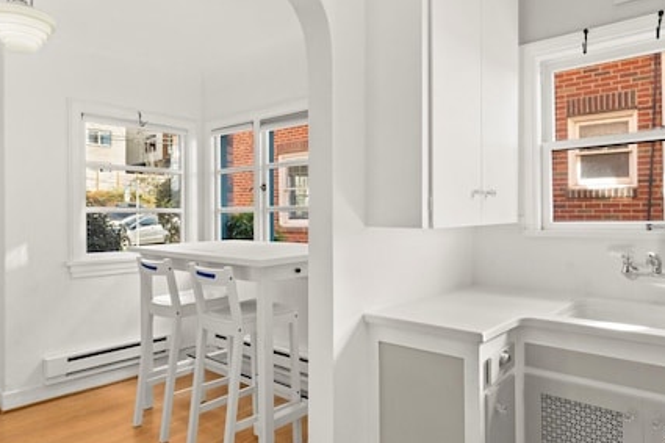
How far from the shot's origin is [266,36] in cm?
364

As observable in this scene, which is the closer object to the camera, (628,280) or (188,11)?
(628,280)

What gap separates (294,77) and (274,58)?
303 millimetres

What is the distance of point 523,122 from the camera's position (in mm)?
2307

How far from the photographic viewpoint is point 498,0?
6.82ft

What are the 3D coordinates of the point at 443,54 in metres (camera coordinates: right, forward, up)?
(0.41, 1.70, 0.61)

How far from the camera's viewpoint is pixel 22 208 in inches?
142

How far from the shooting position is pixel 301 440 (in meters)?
2.81

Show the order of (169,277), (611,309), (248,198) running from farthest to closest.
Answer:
1. (248,198)
2. (169,277)
3. (611,309)

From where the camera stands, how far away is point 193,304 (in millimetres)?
2999

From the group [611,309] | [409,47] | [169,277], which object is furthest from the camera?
[169,277]

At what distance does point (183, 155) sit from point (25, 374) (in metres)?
2.10

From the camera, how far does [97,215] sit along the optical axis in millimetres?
4098

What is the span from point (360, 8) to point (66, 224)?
3.01 metres

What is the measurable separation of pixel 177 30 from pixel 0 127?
1387 mm

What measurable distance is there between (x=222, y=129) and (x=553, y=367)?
11.8 feet

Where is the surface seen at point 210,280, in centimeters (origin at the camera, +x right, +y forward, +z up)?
(-62, 257, -31)

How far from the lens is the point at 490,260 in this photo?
8.03 ft

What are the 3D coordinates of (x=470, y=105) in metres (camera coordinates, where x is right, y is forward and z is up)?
(0.56, 1.88, 0.47)

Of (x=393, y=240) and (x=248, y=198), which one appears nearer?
(x=393, y=240)

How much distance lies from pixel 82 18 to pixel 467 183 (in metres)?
2.89

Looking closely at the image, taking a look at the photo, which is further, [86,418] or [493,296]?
[86,418]

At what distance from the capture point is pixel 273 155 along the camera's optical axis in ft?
13.6
